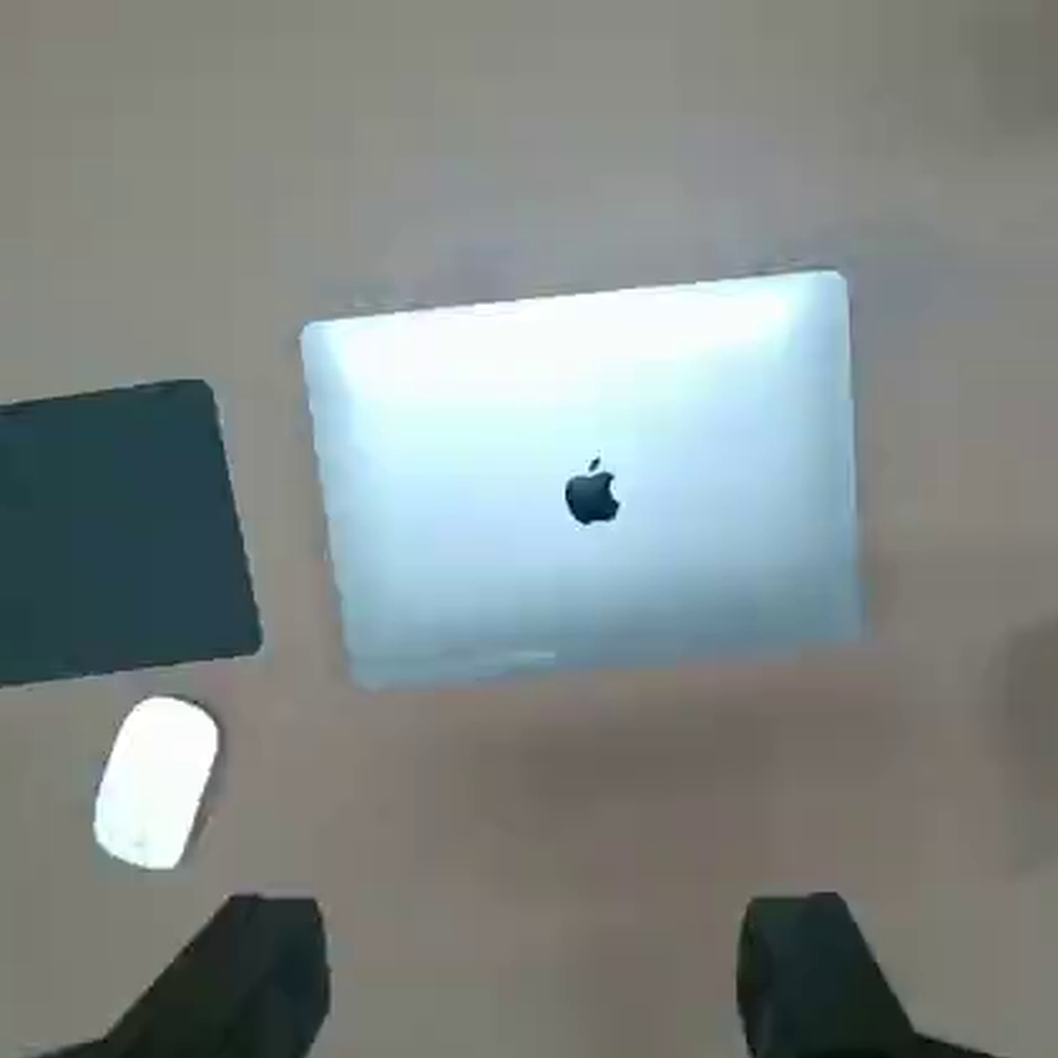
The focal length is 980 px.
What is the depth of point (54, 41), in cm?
51.9
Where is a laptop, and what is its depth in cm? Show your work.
Location: (576, 481)
Edges: (325, 509), (852, 458)
Span in the image = √((852 - 325)² + (509 - 458)²) = 529 px
Real span ≈ 30.5 cm
Depth = focal length · real span / span in the image = 980 · 30.5 / 529 = 56.5 cm
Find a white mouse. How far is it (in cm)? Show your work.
Location: (169, 740)
Edges: (105, 766), (201, 797)
Span in the image = √((201 - 105)² + (797 - 766)²) = 101 px
Real span ≈ 6.1 cm
Depth = focal length · real span / span in the image = 980 · 6.1 / 101 = 59.2 cm
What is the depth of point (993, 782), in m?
0.607
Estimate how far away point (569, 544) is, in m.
0.567
